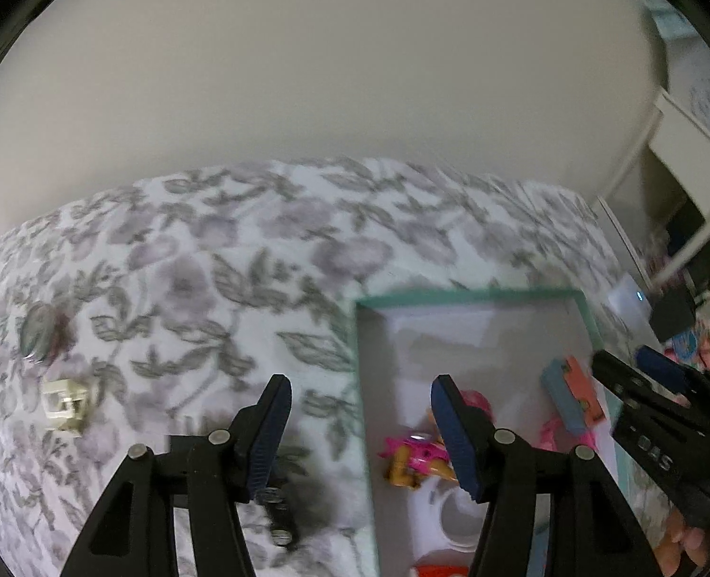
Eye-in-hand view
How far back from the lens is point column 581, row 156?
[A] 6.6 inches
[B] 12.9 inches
B
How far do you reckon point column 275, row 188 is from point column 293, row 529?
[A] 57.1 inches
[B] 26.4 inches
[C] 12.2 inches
C
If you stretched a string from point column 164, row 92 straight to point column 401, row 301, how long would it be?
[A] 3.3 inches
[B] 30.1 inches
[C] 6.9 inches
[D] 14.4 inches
D
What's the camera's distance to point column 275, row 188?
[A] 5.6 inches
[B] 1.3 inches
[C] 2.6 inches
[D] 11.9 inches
D
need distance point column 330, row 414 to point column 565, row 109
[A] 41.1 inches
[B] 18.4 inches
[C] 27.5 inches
B
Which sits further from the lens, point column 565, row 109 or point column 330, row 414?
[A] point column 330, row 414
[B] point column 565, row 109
B
